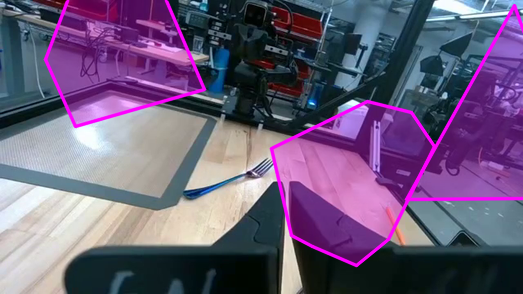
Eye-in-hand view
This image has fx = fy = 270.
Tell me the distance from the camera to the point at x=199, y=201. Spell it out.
Three hundred seventy-seven millimetres
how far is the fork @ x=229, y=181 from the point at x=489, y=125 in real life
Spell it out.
Six hundred forty-seven millimetres
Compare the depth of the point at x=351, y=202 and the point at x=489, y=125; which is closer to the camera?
The point at x=351, y=202
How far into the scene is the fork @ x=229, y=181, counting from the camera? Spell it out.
Four hundred forty-four millimetres
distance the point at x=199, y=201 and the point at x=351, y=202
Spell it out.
Two hundred eighty-six millimetres
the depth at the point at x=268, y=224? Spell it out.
Sixty-eight millimetres
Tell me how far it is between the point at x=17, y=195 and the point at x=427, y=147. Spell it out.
Nine hundred two millimetres
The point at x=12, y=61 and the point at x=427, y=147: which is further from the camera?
The point at x=12, y=61
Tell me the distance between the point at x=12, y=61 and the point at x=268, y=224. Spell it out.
Two thousand eight hundred forty-seven millimetres
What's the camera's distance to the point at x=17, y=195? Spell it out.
Two hundred ninety-six millimetres
